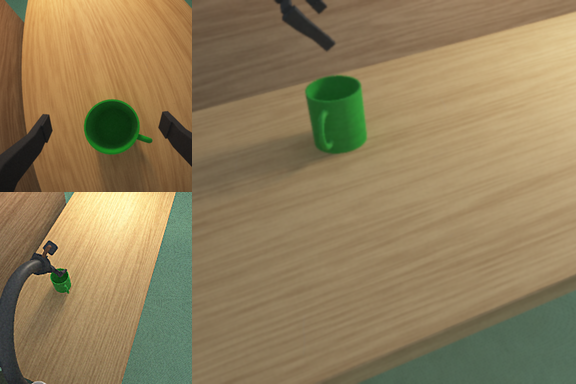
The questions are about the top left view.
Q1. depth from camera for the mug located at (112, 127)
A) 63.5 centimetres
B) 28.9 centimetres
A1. B

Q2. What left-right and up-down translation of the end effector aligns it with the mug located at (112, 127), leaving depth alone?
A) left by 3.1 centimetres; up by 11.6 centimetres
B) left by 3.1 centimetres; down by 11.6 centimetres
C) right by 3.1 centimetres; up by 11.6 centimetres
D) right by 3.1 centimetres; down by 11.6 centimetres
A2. D

